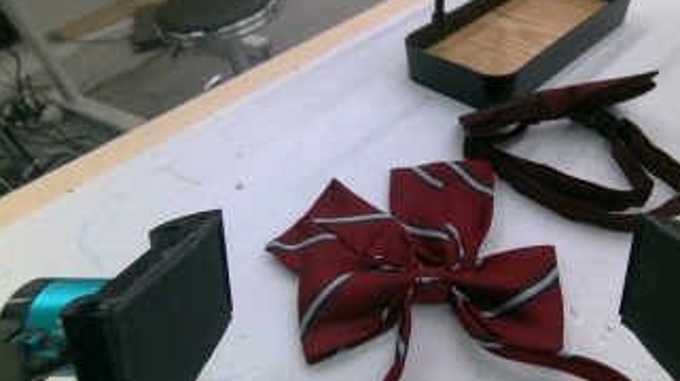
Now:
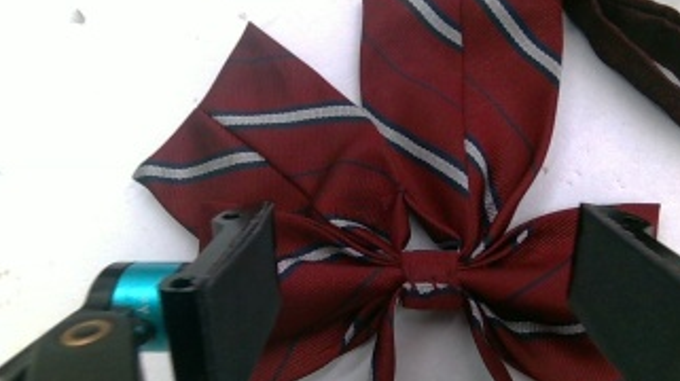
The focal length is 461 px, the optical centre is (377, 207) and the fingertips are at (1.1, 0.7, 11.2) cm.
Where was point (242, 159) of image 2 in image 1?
[326, 237]
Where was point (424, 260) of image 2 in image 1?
[425, 270]
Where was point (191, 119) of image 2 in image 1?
[300, 221]
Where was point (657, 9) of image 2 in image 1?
[539, 165]
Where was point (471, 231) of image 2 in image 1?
[452, 259]
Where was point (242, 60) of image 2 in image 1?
[328, 195]
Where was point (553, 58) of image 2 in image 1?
[489, 188]
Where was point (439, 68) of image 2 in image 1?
[431, 197]
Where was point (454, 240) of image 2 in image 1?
[442, 263]
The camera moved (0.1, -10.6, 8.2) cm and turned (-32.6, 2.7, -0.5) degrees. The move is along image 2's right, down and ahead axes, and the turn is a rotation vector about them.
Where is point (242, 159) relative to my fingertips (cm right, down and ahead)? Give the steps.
Match in image 1: (326, 237)
Lens distortion: small
Corrected for the turn = (326, 237) rotated by (32.6, -2.7, 0.5) degrees = (295, -49)
Parallax in y = -49 - 159 = -208 px
Pixels from centre = -49 - 207 = -256 px
Depth = (focal length · move down - pixels from centre · move ahead) / parallax = (461 · (-10.6) - (-256) · 8.2) / (-208) = (-4886.6 - (-2099.2)) / (-208) = -2787.4 / (-208) = 13.4 cm
Right of the camera = (x - centre x) · depth / focal length = (242 - 377) · 13.4 / 461 = -3.9 cm
Down from the camera = (y - centre y) · depth / focal length = (159 - 207) · 13.4 / 461 = -1.4 cm
Offset = (right, down, depth) - fingertips = (-3.9, -1.4, 13.4) - (1.1, 0.7, 11.2) = (-5.0, -2.1, 2.2) cm
Between the fingers? no
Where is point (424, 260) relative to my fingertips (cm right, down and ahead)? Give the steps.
Match in image 1: (425, 270)
Lens distortion: small
Corrected for the turn = (425, 270) rotated by (32.6, -2.7, 0.5) degrees = (407, -6)
Parallax in y = -6 - 260 = -266 px
Pixels from centre = -6 - 207 = -213 px
Depth = (focal length · move down - pixels from centre · move ahead) / parallax = (461 · (-10.6) - (-213) · 8.2) / (-266) = (-4886.6 - (-1746.6)) / (-266) = -3140 / (-266) = 11.8 cm
Right of the camera = (x - centre x) · depth / focal length = (424 - 377) · 11.8 / 461 = 1.2 cm
Down from the camera = (y - centre y) · depth / focal length = (260 - 207) · 11.8 / 461 = 1.4 cm
Offset = (right, down, depth) - fingertips = (1.2, 1.4, 11.8) - (1.1, 0.7, 11.2) = (0.1, 0.7, 0.6) cm
Between the fingers? yes
